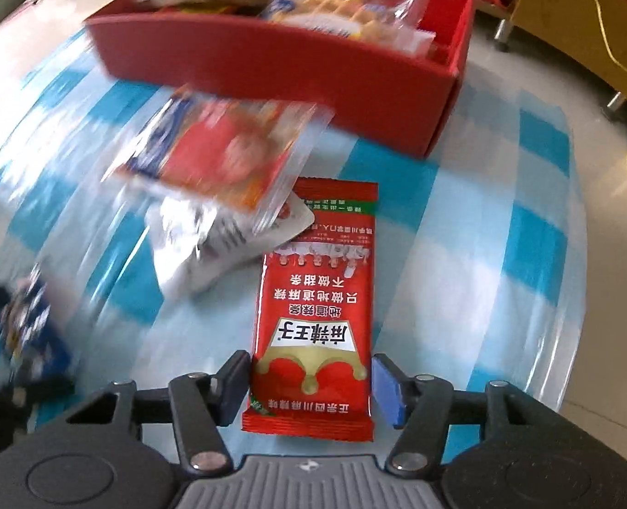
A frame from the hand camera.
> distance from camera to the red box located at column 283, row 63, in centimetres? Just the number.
18.1
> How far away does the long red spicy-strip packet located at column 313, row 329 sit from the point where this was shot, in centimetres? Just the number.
14.1
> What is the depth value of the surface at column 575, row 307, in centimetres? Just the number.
18.6
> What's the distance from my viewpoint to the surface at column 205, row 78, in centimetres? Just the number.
21.4
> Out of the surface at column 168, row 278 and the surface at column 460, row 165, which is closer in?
surface at column 168, row 278
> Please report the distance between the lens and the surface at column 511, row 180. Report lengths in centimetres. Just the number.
20.6
